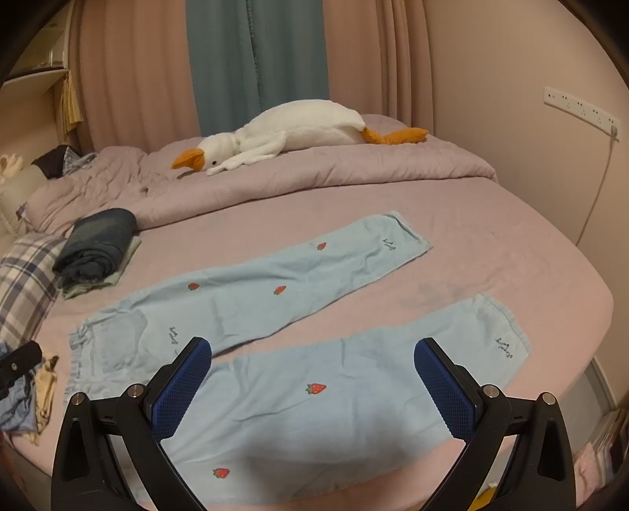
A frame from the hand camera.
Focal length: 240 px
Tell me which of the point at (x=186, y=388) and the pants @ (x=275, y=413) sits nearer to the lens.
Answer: the point at (x=186, y=388)
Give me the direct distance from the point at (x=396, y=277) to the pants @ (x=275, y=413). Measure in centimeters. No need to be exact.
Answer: 26 centimeters or so.
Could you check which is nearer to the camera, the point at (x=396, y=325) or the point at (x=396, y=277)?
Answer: The point at (x=396, y=325), by the look of it.
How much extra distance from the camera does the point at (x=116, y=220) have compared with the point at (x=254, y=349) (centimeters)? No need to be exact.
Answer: Roughly 17 centimeters farther from the camera.
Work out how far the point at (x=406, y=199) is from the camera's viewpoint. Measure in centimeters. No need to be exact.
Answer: The camera is 57 centimeters from the point at (x=406, y=199).
